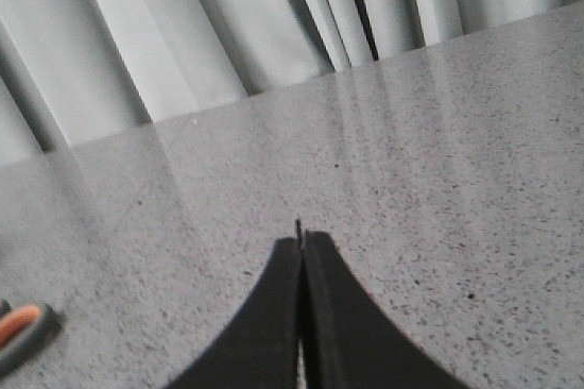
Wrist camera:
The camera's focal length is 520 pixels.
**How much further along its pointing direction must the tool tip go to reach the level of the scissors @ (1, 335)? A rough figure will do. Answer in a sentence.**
The gripper's remaining advance to be level with the scissors @ (1, 335) is 15 cm.

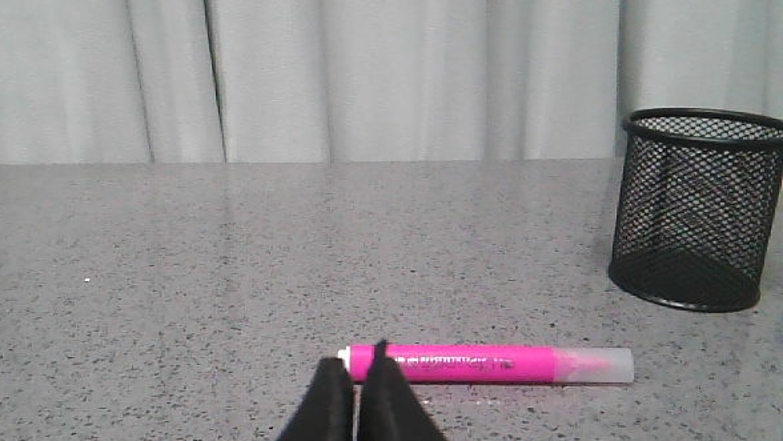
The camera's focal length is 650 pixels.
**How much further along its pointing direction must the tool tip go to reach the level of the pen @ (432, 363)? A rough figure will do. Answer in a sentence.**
The gripper's remaining advance to be level with the pen @ (432, 363) is 16 cm.

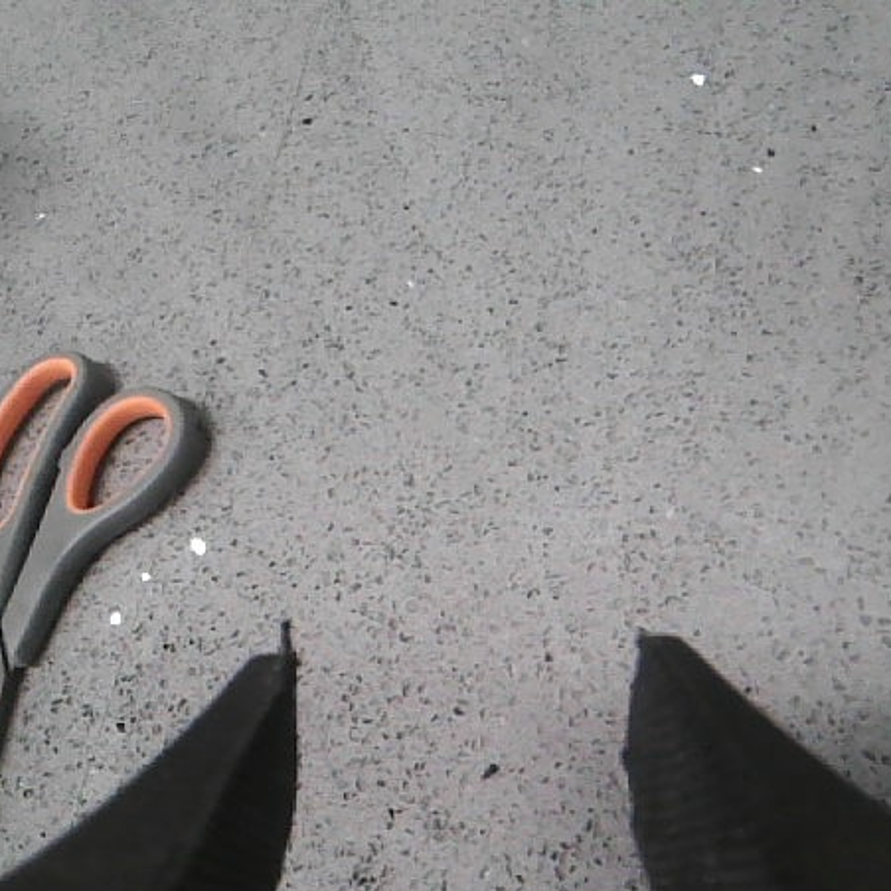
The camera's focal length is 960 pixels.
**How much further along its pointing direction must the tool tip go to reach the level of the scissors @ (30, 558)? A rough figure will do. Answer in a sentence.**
The gripper's remaining advance to be level with the scissors @ (30, 558) is 17 cm.

